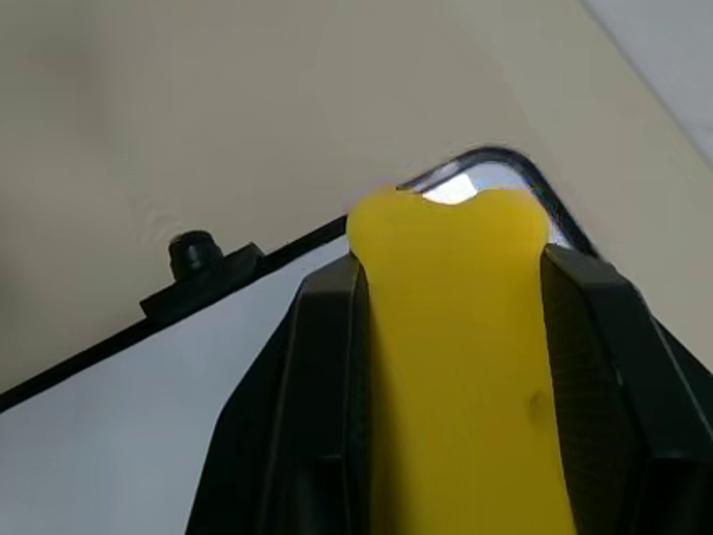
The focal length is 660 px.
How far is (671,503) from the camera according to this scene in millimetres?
63

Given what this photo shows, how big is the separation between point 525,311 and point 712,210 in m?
0.40

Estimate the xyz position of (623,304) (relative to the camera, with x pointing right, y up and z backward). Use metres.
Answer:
(0.032, -0.004, -0.077)

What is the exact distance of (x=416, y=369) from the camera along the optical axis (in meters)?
0.09

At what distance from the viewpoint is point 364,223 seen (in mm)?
100

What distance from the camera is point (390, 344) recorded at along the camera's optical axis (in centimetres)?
9.1

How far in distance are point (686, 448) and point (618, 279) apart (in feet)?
0.09

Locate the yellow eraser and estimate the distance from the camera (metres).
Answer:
[468, 403], 0.088 metres

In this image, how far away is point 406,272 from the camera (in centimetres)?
9.5

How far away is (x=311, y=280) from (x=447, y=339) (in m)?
0.02

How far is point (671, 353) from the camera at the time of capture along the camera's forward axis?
2.81 inches

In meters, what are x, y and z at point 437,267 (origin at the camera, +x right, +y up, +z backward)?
(0.012, 0.000, -0.095)

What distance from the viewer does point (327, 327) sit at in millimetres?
79

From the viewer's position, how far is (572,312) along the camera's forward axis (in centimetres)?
8.1
